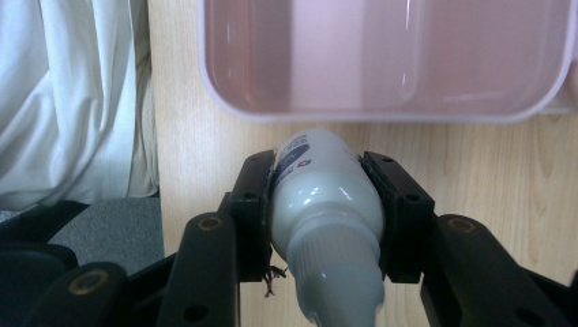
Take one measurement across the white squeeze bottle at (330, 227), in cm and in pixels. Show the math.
Actual size ≈ 3.0 cm
Edges: (270, 229), (382, 227)
Size in the image = √((382 − 270)² + (229 − 227)²) = 112 px
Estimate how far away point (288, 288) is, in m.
0.284
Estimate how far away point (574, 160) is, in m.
0.269
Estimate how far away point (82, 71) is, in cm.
24.5
